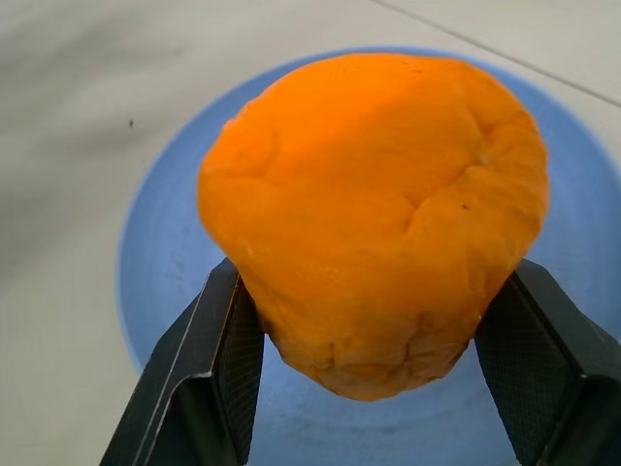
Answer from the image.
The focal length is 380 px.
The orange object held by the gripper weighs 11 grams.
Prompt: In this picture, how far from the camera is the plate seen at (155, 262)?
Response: 17.0 centimetres.

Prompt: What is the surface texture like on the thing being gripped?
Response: Wrinkled, with creases and dents

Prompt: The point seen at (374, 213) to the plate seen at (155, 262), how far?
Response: 13.5 centimetres.

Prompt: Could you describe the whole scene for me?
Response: A soft-looking, lumpy orange object is held between two black gripper fingers. Below it is a round blue plate resting on a pale, off-white surface. A thin dark line crosses the surface in the upper right corner.

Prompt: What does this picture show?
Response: A black two-fingered gripper is holding a wrinkled orange object above a round blue plate.

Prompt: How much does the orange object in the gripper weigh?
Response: It weighs 11 grams.

